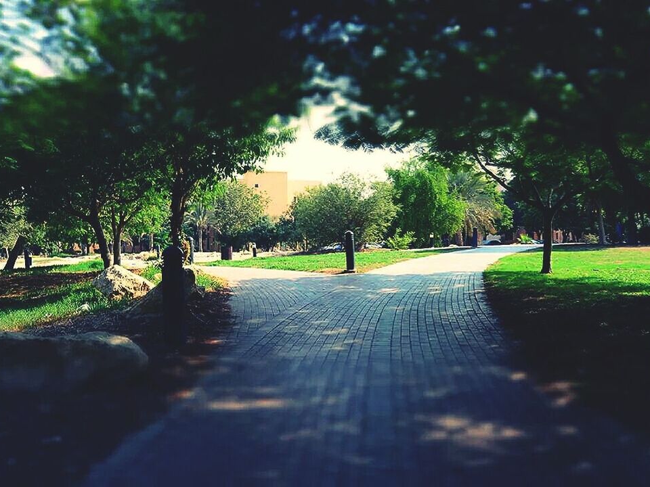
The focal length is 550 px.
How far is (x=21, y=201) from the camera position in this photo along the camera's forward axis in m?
16.3

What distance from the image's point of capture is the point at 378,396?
4.60m

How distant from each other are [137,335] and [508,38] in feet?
18.9

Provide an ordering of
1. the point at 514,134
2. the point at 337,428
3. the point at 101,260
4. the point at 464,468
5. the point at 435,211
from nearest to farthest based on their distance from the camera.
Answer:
the point at 464,468 → the point at 337,428 → the point at 514,134 → the point at 101,260 → the point at 435,211

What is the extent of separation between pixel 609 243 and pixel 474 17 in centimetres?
3955

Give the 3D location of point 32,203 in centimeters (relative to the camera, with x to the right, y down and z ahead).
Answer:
(-785, -108, 1504)

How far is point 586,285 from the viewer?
38.6 feet

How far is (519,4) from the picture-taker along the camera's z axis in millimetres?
3988

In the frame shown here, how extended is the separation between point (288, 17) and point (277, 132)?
9094 millimetres

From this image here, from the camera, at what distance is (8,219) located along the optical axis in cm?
1883

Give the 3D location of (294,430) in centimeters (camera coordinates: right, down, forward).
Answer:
(-21, 131, 386)

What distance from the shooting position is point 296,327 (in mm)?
7963

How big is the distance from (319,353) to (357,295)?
213 inches

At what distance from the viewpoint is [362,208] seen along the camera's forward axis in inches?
1414

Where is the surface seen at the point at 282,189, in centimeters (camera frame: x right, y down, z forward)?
(-613, -779, 7906)

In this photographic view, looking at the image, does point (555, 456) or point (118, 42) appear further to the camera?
point (118, 42)

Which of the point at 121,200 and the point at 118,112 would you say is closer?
the point at 118,112

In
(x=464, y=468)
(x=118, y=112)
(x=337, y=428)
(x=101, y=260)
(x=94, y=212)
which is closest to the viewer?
(x=464, y=468)

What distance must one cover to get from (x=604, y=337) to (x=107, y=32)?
621 centimetres

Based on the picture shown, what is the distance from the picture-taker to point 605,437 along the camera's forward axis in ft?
11.8

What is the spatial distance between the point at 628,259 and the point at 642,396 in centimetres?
1839

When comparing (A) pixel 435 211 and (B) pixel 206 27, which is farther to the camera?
(A) pixel 435 211

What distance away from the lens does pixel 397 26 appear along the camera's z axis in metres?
4.18
